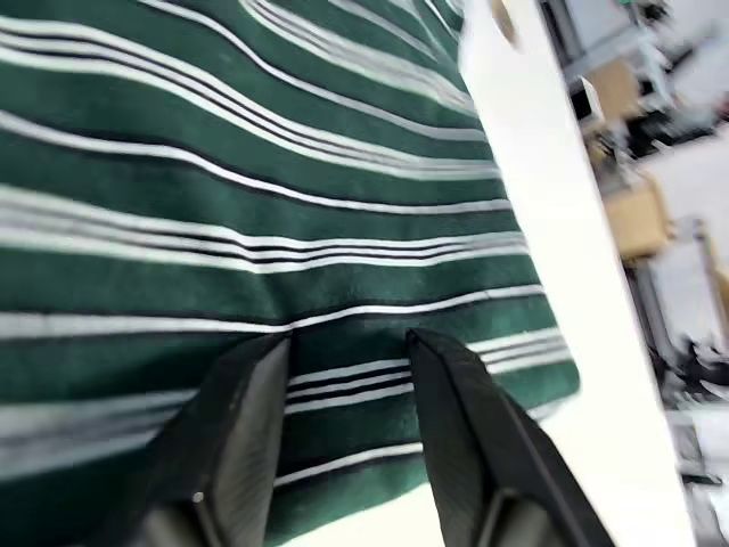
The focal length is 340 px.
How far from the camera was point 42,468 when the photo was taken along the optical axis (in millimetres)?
75

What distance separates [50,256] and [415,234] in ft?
0.36

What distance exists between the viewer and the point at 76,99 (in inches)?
3.36

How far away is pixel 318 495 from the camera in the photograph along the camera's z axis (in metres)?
0.09

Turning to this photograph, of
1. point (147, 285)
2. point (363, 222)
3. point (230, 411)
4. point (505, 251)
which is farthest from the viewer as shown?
point (505, 251)

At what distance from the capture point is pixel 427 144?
0.528 feet

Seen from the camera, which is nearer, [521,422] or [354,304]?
[521,422]

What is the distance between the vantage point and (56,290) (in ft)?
0.26

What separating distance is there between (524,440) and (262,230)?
0.09 m

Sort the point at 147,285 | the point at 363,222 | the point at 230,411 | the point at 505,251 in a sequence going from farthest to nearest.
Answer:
the point at 505,251 > the point at 363,222 > the point at 147,285 > the point at 230,411

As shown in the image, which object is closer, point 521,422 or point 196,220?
point 521,422

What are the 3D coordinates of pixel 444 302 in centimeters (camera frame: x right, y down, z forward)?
(3.1, 0.1, 13.0)

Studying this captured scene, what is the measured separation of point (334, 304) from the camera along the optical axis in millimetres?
104

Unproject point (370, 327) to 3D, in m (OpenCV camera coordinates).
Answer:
(0.003, 0.009, 0.105)

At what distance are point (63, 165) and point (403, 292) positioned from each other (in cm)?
9.9

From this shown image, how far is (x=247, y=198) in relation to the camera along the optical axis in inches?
4.11

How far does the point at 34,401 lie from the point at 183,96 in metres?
0.09

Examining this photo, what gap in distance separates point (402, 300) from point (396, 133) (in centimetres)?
7.9

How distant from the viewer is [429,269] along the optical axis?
0.13 m

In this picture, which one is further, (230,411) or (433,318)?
(433,318)

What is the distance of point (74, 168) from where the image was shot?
0.08 metres

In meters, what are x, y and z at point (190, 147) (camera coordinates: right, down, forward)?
(-0.047, -0.042, 0.095)

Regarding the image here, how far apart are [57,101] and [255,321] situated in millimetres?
73
